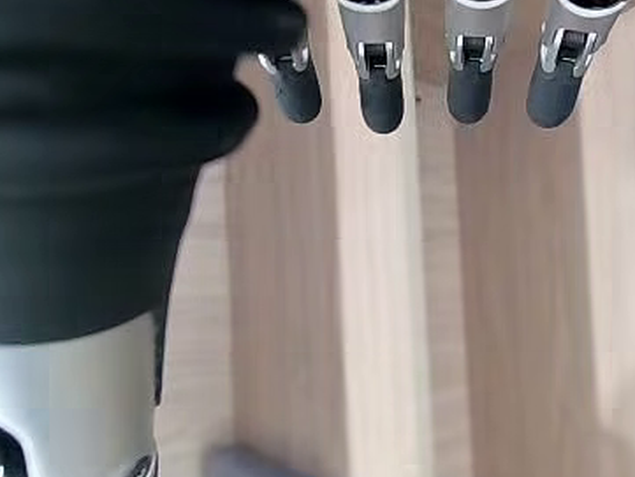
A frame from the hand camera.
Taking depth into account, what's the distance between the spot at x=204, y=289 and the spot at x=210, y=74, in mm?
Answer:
Close to 602 mm.
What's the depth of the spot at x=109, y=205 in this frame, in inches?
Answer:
It's roughly 2.6 in from the lens.
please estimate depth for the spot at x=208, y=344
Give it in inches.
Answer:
25.5 in, roughly.
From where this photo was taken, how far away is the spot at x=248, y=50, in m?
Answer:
About 0.069 m.
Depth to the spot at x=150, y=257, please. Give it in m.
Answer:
The depth is 0.075 m.
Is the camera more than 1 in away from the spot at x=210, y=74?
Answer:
yes
